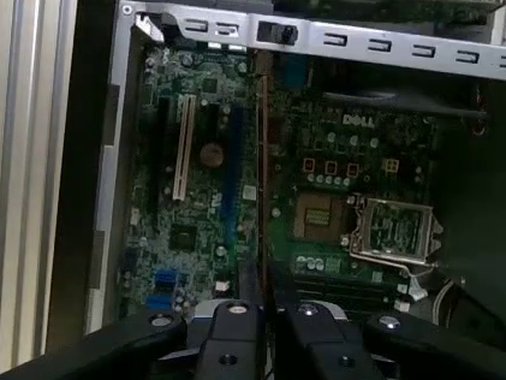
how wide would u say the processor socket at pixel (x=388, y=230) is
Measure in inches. Around 2.4 inches across.
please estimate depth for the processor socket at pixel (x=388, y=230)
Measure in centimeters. Its depth is about 40.0 centimeters.
